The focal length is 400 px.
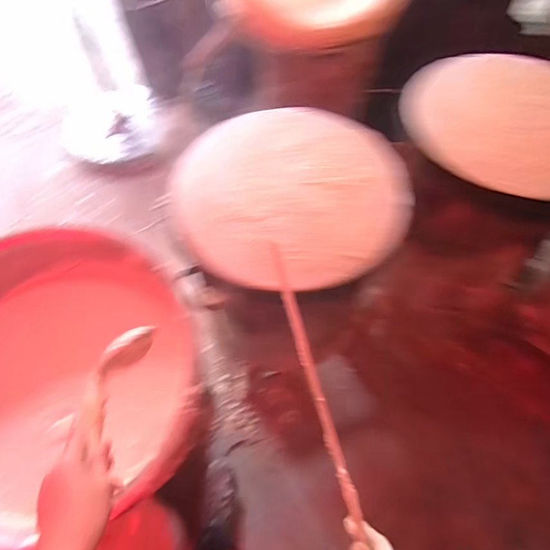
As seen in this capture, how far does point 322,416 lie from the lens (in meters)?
0.45

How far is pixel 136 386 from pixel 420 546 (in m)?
1.04

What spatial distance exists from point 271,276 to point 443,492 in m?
1.03

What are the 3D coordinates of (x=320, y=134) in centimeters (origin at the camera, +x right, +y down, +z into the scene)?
(7.8, -24.2, 69.1)

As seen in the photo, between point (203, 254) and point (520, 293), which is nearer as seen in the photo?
point (203, 254)

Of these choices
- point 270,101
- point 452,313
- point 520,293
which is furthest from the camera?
point 452,313

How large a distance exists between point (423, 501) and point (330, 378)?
1.496ft

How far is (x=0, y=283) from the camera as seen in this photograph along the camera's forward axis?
75.3cm

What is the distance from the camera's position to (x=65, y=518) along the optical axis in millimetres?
361

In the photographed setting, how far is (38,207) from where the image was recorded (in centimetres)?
157.1

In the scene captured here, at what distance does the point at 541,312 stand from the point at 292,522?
88.8 centimetres

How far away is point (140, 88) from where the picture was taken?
200.7cm

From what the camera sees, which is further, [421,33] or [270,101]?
[421,33]

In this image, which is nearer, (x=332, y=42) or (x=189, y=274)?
(x=189, y=274)

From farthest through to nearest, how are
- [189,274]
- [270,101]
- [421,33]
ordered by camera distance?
[421,33]
[270,101]
[189,274]

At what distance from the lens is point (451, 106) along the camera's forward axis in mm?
764

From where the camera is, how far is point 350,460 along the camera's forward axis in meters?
1.35

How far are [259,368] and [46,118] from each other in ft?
5.86

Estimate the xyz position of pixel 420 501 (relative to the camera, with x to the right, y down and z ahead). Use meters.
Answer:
(0.448, 0.696, 1.234)

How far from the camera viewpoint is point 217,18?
0.94 meters

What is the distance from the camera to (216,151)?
2.234ft

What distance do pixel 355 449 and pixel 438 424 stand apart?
0.28m

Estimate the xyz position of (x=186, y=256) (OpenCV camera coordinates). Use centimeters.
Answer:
(-14.3, -3.0, 64.8)
